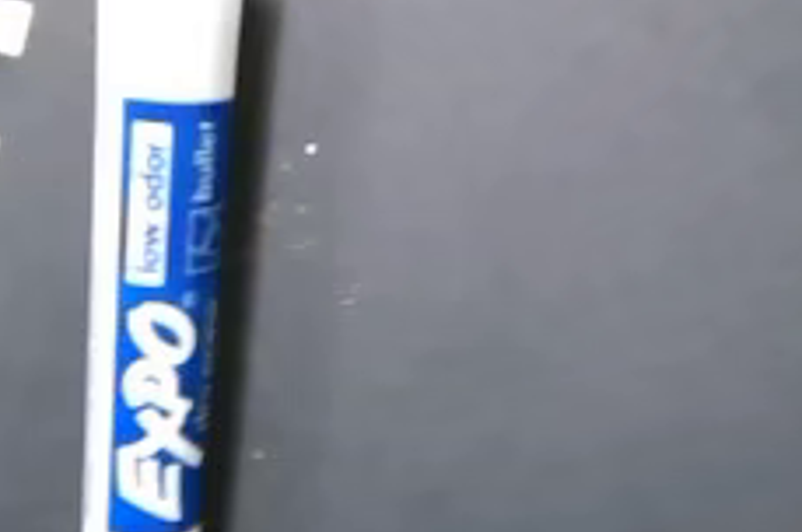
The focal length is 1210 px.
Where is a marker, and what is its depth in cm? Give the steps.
Position in the image: (166, 5)
Edge pixels: (87, 348), (210, 352)
Span in the image = sqrt((210 - 87)**2 + (352 - 348)**2) = 123 px
True span ~ 1.7 cm
Depth = focal length * true span / span in the image = 1210 * 1.7 / 123 = 16.7 cm
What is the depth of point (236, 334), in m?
0.181
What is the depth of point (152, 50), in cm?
15.4
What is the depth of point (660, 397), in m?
0.164
